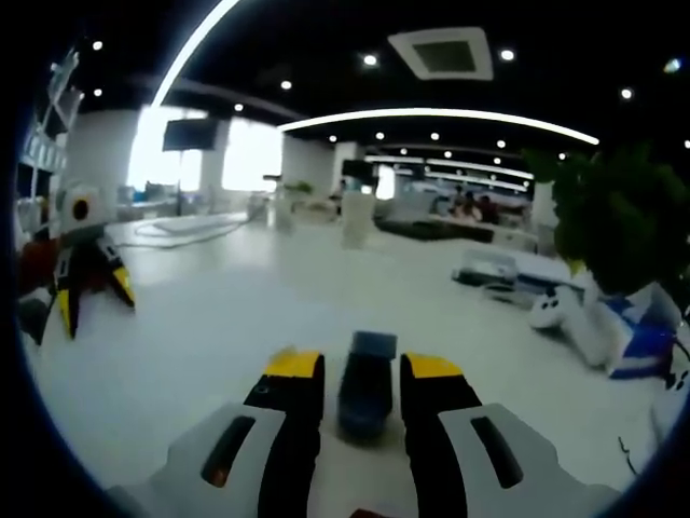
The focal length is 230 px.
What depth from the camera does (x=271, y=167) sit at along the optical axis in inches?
193.69

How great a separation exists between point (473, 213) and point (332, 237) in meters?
3.48

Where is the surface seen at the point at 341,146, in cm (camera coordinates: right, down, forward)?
(-45.3, -288.4, 582.2)

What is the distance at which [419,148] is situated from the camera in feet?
16.93

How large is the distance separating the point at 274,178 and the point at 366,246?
17.59 inches

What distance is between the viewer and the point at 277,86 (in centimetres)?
328.6

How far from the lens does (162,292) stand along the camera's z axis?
0.20 metres

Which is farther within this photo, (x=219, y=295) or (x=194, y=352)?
(x=219, y=295)

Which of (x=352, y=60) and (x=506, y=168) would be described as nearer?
(x=352, y=60)

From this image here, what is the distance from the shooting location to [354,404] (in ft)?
0.30

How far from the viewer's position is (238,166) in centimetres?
425.2

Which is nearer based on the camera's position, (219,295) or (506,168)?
(219,295)

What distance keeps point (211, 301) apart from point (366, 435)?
204mm

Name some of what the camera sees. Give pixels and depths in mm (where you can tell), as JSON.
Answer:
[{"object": "broad white table", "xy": [216, 345], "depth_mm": 144}, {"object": "small dark blue hole punch", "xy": [367, 385], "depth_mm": 93}, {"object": "dark green leafy plant", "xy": [620, 232]}]

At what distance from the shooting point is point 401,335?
0.652 ft

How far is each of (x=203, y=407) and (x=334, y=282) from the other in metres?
0.24

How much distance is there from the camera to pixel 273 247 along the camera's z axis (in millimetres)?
460

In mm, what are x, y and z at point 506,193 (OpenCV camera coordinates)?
(3666, -1430, 4695)
